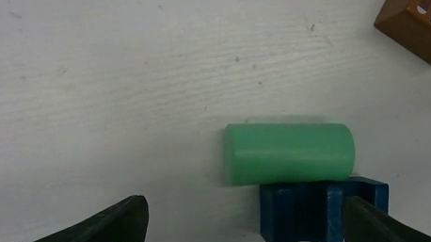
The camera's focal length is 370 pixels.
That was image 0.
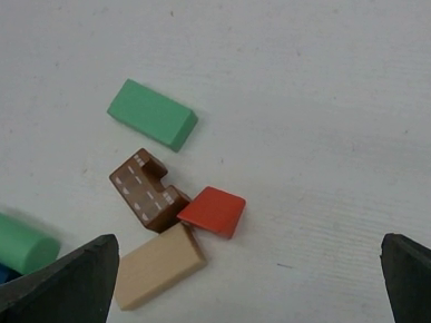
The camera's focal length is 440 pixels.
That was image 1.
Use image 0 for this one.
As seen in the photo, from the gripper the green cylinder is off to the right.
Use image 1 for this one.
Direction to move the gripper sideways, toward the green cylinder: left.
